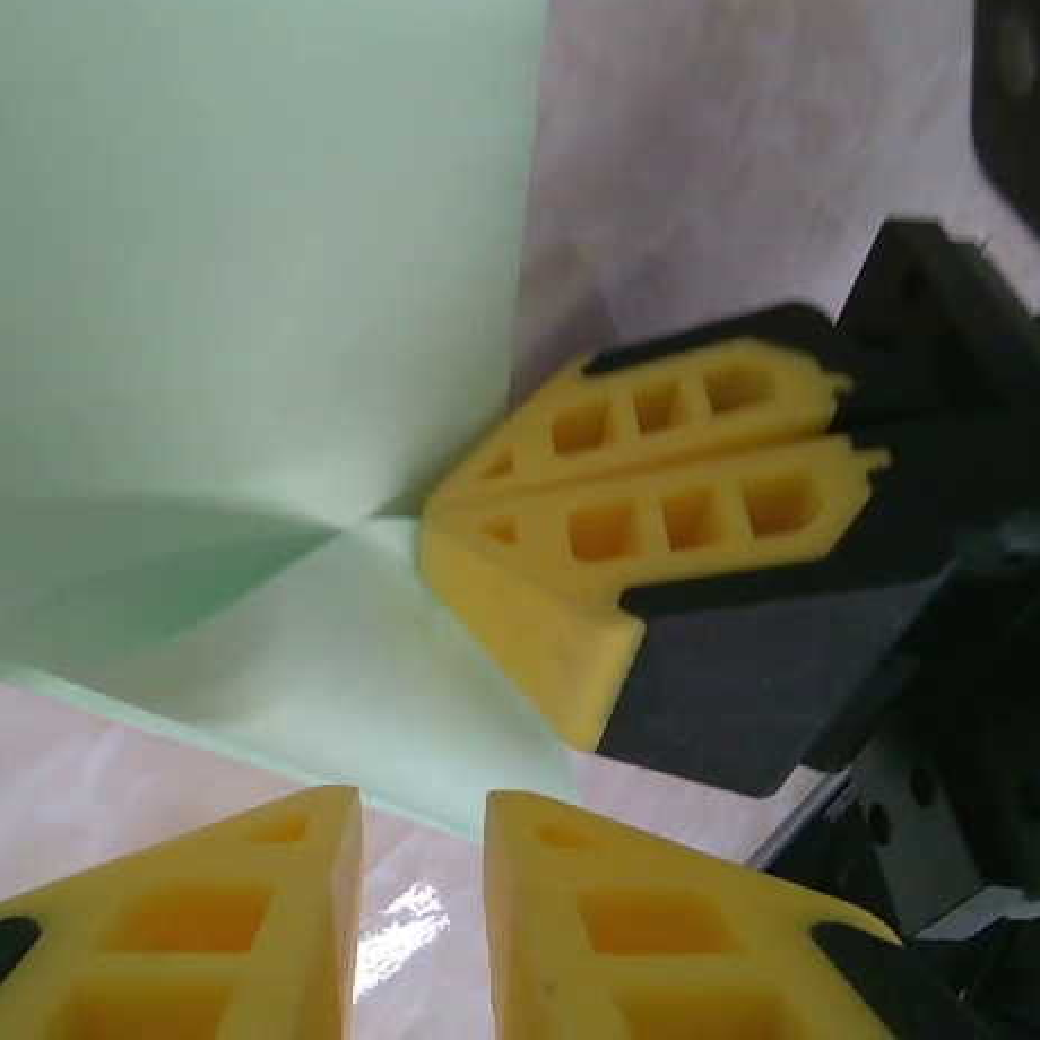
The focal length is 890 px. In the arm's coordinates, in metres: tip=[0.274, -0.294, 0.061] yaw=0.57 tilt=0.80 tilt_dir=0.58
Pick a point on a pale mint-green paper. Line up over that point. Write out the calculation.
Pale mint-green paper: pixel (148, 236)
Spot straight below the gripper: (196, 660)
Gap right in the image ≈ 0.001 m
Gap up in the image ≈ 0.055 m
Image right, in the arm's axes = (cos(yaw), sin(yaw)) = (cos(0.57), sin(0.57)) = (0.842, 0.540)
Image up, in the arm's axes = (-sin(yaw), cos(yaw)) = (-0.540, 0.842)
Move = gap right × image right + gap up × image up = 0.001 × (0.842, 0.540) + 0.055 × (-0.540, 0.842) = (-0.029, 0.047) m
Goal = tip + move = (0.274, -0.294) + (-0.029, 0.047) = (0.245, -0.247) m
Length of the move = √((-0.029)² + 0.047²) = 0.055 m
Lined up before moving (within 0.02 m)? 0.055 ≥ 0.02, so no
